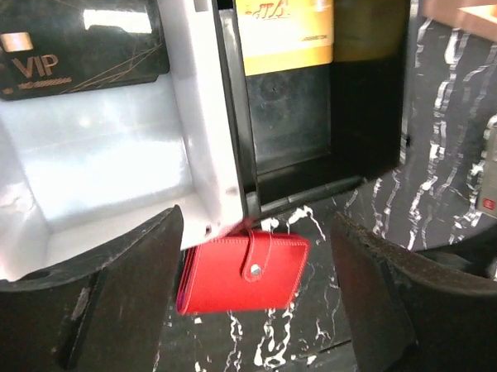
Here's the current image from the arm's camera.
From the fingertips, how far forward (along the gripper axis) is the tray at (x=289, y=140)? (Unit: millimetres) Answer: Still 110 mm.
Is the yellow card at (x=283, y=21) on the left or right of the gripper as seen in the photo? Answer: That's right.
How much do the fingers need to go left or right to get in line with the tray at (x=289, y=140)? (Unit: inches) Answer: 1.0 in to the right.
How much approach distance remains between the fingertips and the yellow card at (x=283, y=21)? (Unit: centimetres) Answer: Around 14.2 cm forward.
